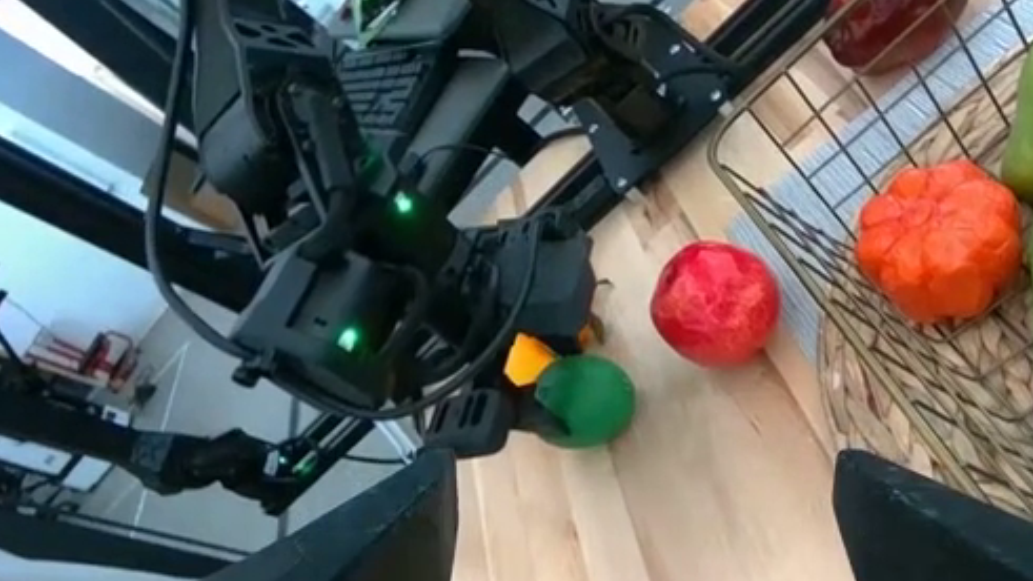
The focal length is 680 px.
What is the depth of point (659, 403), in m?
0.496
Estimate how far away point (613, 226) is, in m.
0.628
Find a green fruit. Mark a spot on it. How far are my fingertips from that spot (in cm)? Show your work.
Where the fingertips would meet: at (657, 476), depth ≈ 10.9 cm
Green fruit: at (585, 388), depth ≈ 46.7 cm
Ahead = object depth - fingertip depth = 46.7 - 10.9 = 35.8 cm
Right of the fingertips ≈ -1.4 cm
Down from the fingertips ≈ 0.1 cm
Straight-line distance = sqrt(ahead^2 + right^2 + down^2) = sqrt(35.8^2 + (-1.4)^2 + 0.1^2) = 35.8 cm
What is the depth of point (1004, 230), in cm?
31.7
